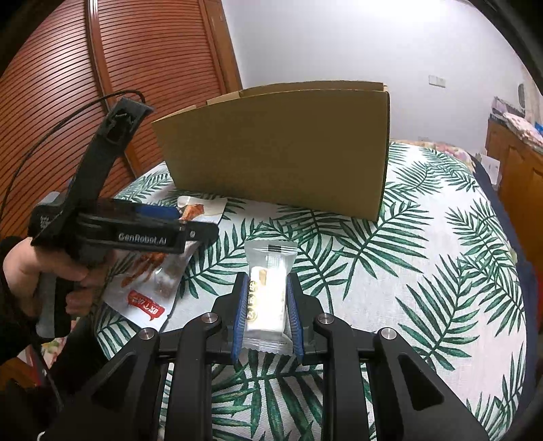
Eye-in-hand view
Check if the cardboard box @ x=278, y=149 is closer to camera than the small white snack bar @ x=267, y=299. Answer yes or no.
no
the camera and the palm-leaf tablecloth @ x=424, y=271 less than 7 cm apart? Answer yes or no.
no
i need the depth for the surface at x=96, y=160
10.2 cm
Of the surface at x=332, y=147 and the surface at x=424, y=101, which lies nearer to the camera?
the surface at x=332, y=147
